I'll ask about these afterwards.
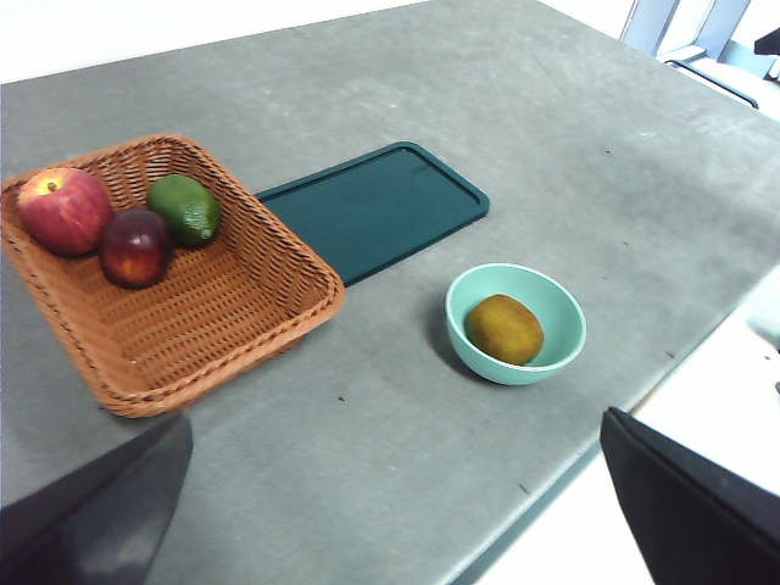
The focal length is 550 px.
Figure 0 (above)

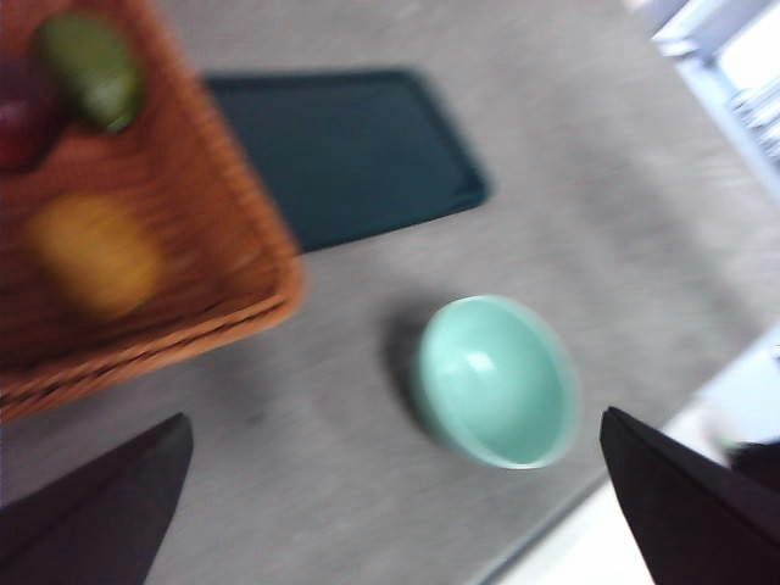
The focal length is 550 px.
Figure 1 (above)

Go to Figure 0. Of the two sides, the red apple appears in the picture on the left.
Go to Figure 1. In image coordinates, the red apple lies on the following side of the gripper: left.
